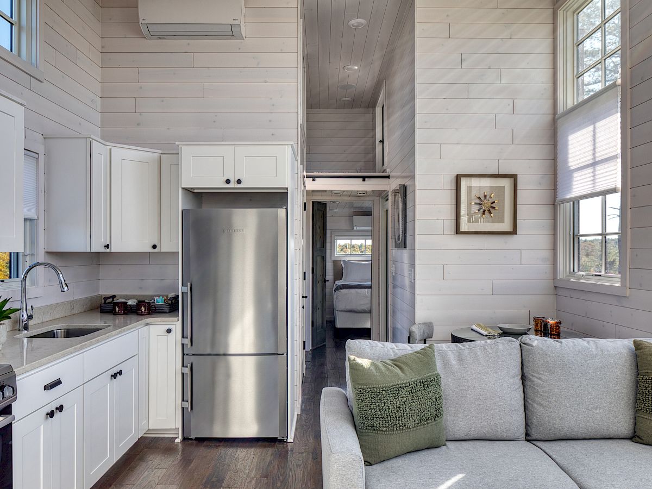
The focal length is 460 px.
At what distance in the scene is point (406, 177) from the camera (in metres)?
4.08

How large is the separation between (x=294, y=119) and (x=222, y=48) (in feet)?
2.65

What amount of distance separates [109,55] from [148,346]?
7.66ft

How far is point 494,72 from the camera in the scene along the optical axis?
144 inches

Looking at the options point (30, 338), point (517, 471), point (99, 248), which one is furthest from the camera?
point (99, 248)

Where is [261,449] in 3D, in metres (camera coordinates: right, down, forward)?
(-0.44, 1.38, 3.09)

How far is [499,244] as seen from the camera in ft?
11.9

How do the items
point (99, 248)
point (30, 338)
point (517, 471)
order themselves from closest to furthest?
point (517, 471) → point (30, 338) → point (99, 248)

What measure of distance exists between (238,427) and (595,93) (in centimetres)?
334

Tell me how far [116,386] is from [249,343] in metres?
0.86

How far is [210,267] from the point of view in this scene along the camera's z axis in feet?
10.3

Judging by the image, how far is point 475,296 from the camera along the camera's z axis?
3639 mm

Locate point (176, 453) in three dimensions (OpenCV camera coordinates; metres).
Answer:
(-0.98, 1.37, 2.99)

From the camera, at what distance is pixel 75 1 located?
332 cm

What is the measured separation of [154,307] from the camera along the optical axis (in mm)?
3432

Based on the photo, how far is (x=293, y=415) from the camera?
331 cm

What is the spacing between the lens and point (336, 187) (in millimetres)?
5367

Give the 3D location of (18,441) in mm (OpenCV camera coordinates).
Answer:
(-1225, 784, 1818)

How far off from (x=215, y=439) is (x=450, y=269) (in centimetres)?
217

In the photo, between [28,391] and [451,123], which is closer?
[28,391]

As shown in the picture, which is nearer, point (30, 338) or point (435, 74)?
point (30, 338)

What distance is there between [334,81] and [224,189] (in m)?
3.05

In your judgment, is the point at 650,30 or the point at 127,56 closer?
the point at 650,30
